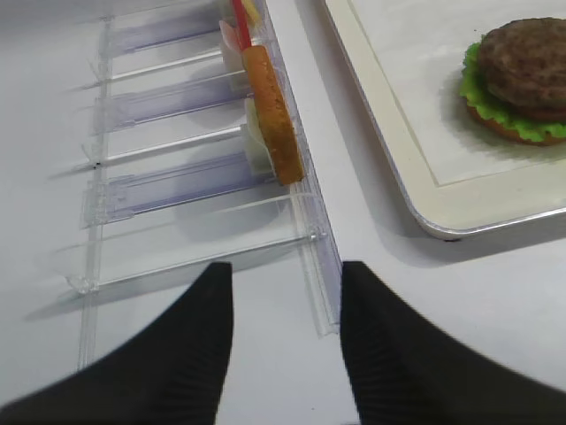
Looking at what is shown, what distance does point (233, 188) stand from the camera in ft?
1.14

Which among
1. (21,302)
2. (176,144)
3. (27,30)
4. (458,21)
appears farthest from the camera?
(27,30)

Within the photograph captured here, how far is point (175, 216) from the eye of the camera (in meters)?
0.34

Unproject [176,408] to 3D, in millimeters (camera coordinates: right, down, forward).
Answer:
(-15, 31, 62)

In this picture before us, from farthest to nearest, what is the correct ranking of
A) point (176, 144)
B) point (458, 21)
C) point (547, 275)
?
point (458, 21) > point (176, 144) > point (547, 275)

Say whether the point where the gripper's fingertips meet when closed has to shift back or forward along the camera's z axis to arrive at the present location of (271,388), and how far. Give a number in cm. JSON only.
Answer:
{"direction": "forward", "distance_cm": 14.1}

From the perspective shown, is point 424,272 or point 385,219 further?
point 385,219

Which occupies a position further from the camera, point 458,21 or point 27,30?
point 27,30

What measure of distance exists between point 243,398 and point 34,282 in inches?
7.18

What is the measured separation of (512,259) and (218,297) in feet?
0.82

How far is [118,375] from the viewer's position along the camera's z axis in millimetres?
65

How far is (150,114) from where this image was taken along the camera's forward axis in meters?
0.41

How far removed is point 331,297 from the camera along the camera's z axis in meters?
0.29

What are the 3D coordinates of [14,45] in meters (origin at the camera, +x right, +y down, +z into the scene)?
(-0.306, -0.167, 0.496)

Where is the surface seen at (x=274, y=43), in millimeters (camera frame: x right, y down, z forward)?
(-10, -149, 436)

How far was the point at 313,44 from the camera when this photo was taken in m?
0.43

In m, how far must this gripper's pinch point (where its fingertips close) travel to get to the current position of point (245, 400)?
0.17

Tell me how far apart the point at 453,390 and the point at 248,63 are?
250mm

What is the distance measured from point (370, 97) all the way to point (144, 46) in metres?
0.25

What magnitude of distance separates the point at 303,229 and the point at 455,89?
180mm

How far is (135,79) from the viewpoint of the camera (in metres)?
0.43

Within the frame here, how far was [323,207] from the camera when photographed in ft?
1.07

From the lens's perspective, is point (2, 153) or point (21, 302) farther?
point (2, 153)

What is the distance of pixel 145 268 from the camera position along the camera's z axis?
0.32m

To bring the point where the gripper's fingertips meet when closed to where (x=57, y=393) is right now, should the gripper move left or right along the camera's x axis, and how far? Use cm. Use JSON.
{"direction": "left", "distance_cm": 3.2}

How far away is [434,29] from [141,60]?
0.29 m

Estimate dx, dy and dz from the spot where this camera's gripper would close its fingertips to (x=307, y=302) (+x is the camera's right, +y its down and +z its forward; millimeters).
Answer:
(14, 45, 166)
